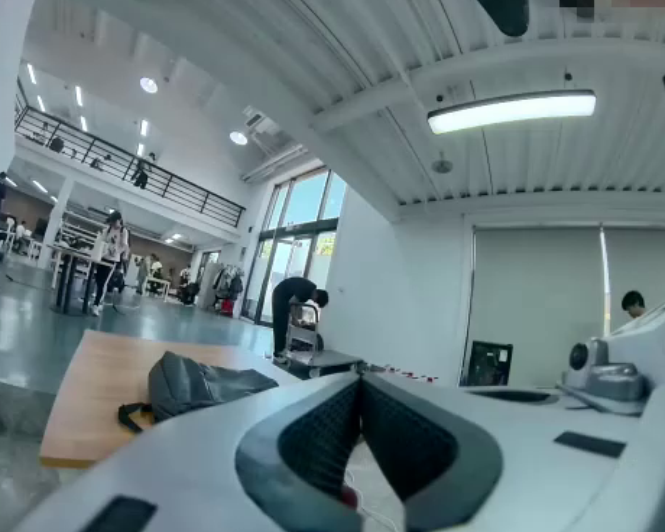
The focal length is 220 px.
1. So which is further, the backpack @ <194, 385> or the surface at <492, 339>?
The surface at <492, 339>
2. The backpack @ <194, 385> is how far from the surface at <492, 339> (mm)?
2972mm
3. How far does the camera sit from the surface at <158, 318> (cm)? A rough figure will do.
369cm
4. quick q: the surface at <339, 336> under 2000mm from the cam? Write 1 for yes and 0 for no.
0
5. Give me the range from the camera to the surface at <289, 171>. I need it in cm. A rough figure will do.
604cm
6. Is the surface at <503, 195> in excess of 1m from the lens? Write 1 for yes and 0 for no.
1
